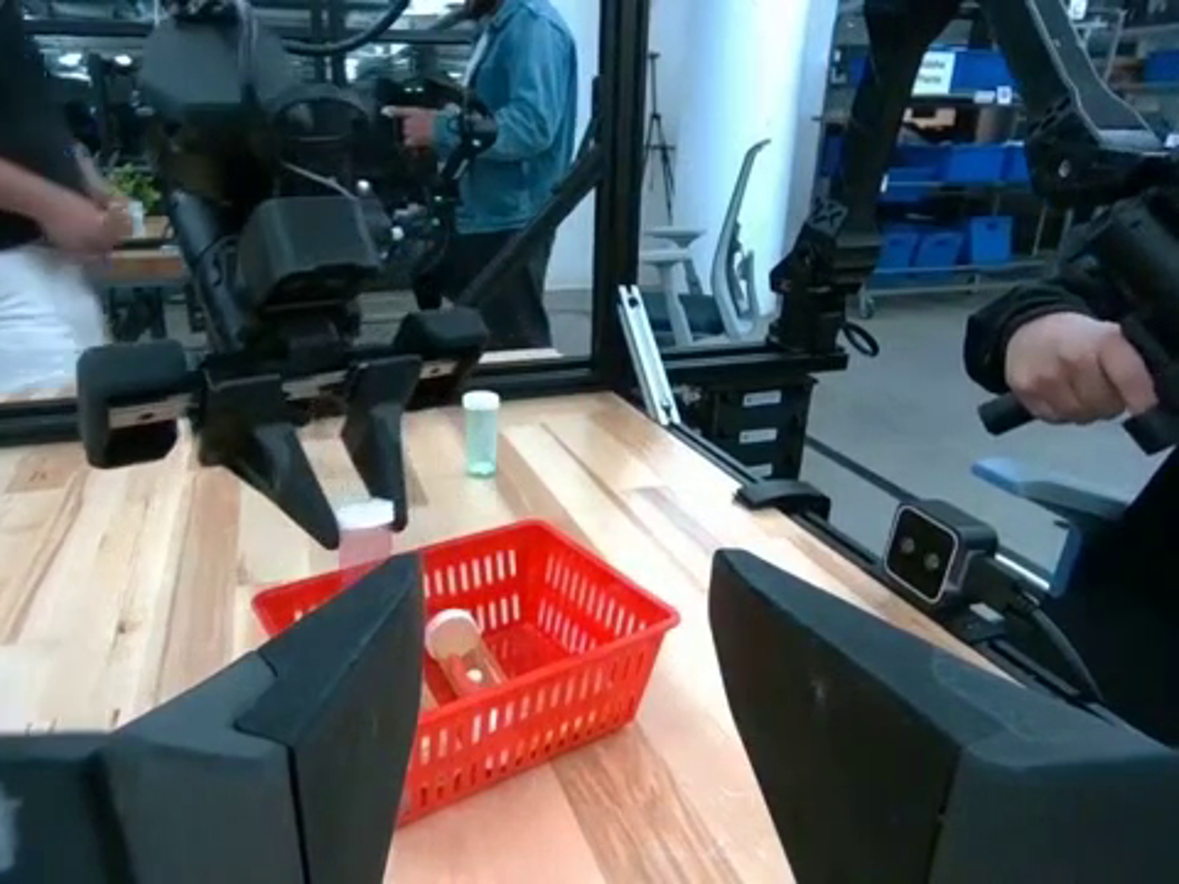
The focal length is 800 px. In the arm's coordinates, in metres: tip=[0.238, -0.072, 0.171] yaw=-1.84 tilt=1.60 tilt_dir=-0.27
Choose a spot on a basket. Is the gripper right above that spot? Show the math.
Basket: at (575, 627)
Where the gripper would land: below the image
Error right in the image: about 0.027 m
Error up in the image: about 0.245 m
Image right, in the arm's axes = (cos(yaw), sin(yaw)) = (cos(-1.84), sin(-1.84)) = (-0.266, -0.964)
Image up, in the arm's axes = (-sin(yaw), cos(yaw)) = (0.964, -0.266)
Move = error right * image right + error up * image up = 0.027 * (-0.266, -0.964) + 0.245 * (0.964, -0.266) = (0.229, -0.091) m
Target = tip + move = (0.238, -0.072) + (0.229, -0.091) = (0.467, -0.163) m
Length of the move = sqrt(0.229^2 + (-0.091)^2) = 0.246 m
Lined up (within 0.02 m)? 0.246 >= 0.02, so no
